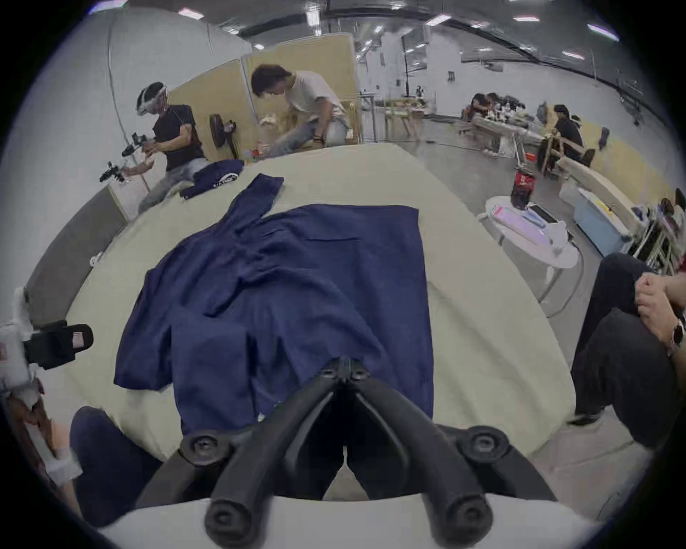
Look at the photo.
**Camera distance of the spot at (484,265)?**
27.7 centimetres

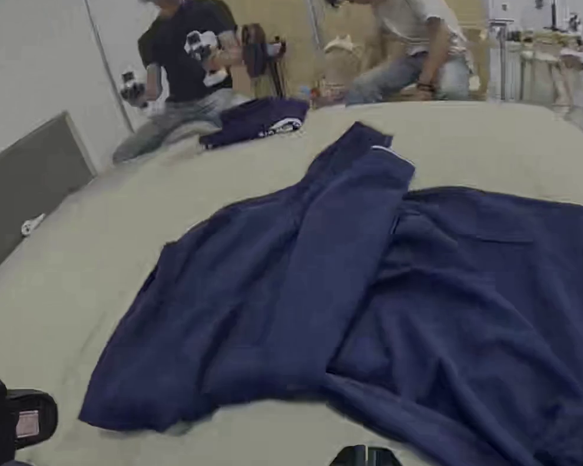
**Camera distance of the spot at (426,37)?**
128.5 centimetres

